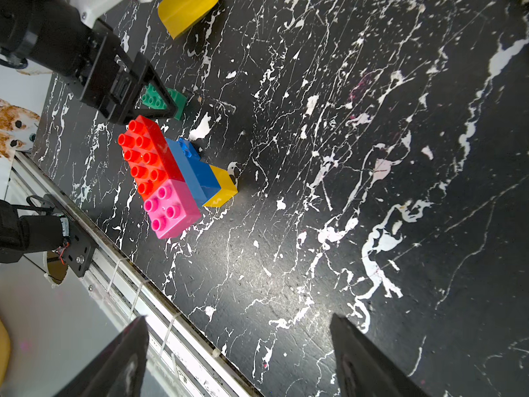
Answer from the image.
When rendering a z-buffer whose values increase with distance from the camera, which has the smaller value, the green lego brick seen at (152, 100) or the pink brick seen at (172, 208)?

the pink brick

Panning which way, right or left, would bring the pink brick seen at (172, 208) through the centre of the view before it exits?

left

